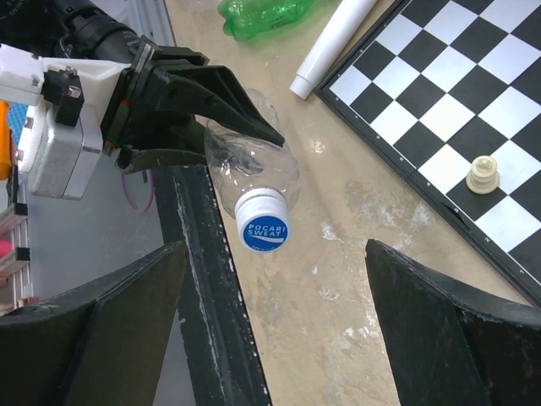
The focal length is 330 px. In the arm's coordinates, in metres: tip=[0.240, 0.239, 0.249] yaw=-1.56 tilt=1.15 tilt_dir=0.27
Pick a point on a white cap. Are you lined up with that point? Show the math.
White cap: pixel (262, 213)
Going straight down, the gripper lands at: (386, 265)
Offset right in the image ≈ -0.016 m
Offset up in the image ≈ 0.020 m
Image right, in the arm's axes = (cos(yaw), sin(yaw)) = (cos(-1.56), sin(-1.56)) = (0.011, -1.000)
Image up, in the arm's axes = (-sin(yaw), cos(yaw)) = (1.000, 0.011)
Move = offset right × image right + offset up × image up = -0.016 × (0.011, -1.000) + 0.020 × (1.000, 0.011) = (0.020, 0.016) m
New position = tip + move = (0.240, 0.239) + (0.020, 0.016) = (0.260, 0.255) m
Length of the move = √(0.020² + 0.016²) = 0.026 m
Lined up (within 0.02 m)? 0.026 ≥ 0.02, so no
